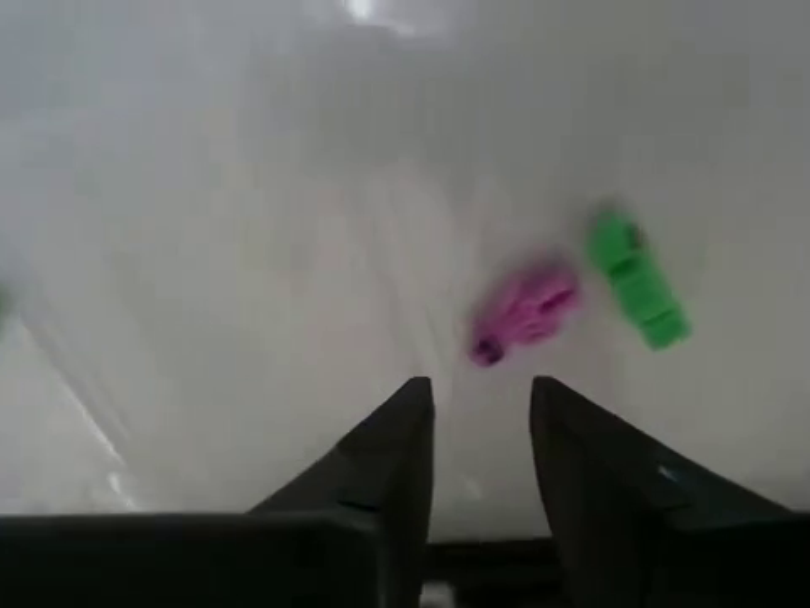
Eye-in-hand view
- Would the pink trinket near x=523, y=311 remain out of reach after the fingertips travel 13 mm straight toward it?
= yes
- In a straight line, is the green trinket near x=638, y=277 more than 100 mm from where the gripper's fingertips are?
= no
